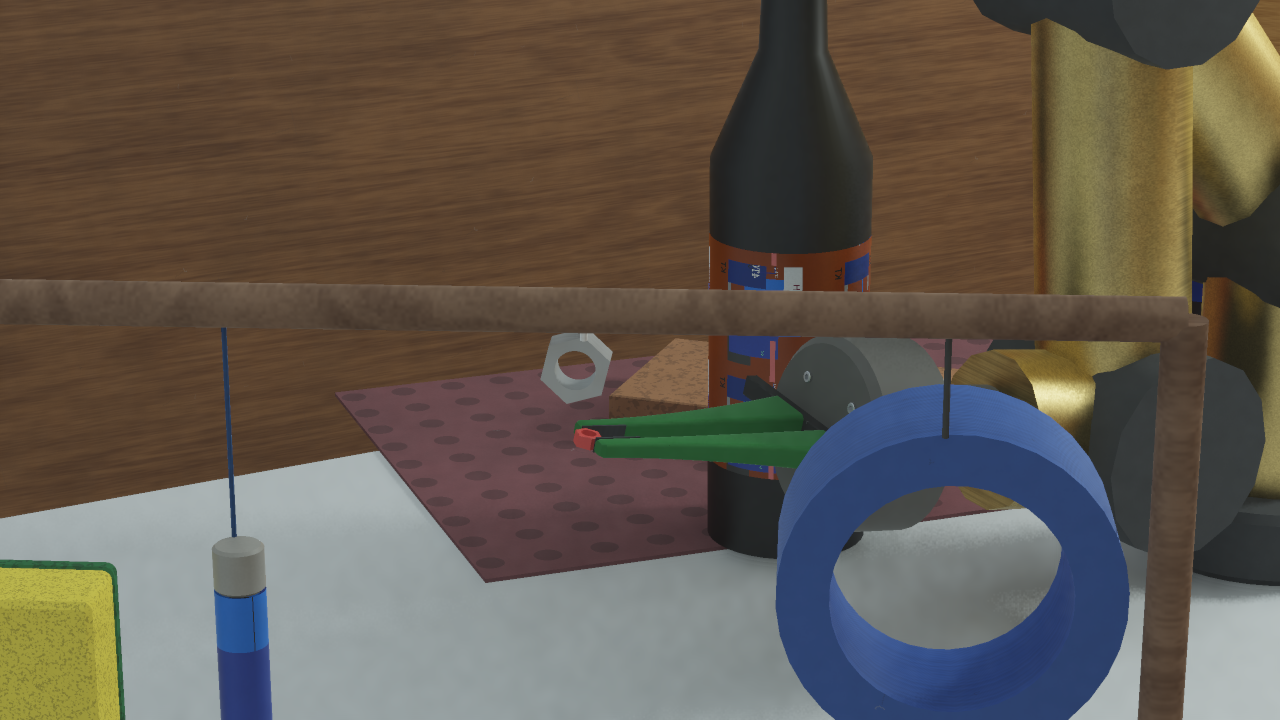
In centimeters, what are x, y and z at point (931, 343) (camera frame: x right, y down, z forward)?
(17.1, -1.0, 161.7)

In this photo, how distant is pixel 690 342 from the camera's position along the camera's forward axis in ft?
5.04

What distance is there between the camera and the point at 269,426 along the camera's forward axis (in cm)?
180.8

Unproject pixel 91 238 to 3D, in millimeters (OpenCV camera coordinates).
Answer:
(-342, -76, 1712)

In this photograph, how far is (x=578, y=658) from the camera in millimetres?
1198

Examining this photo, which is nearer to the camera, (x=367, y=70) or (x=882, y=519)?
(x=882, y=519)

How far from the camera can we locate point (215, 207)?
1747 millimetres

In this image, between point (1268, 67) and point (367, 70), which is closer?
point (1268, 67)

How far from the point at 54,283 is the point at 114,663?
139 mm

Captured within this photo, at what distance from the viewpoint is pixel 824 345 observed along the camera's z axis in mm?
1148

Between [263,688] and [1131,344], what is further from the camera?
[1131,344]

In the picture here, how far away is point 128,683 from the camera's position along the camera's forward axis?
1.17 metres

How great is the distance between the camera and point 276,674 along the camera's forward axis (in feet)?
3.88

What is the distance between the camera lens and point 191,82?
5.630ft

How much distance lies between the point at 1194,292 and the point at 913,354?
508 mm

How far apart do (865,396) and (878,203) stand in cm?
88.5

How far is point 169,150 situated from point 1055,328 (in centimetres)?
100.4
